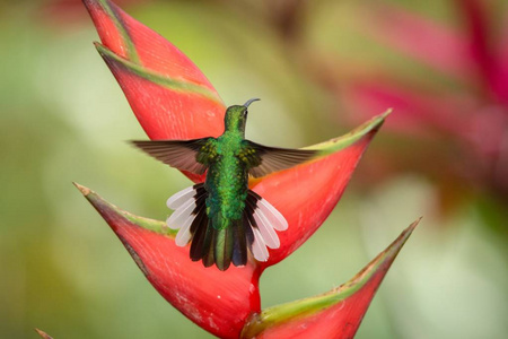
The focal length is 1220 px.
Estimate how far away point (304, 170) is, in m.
0.748
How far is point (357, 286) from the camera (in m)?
0.737
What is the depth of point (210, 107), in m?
0.752
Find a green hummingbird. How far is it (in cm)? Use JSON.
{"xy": [225, 193], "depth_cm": 76.1}
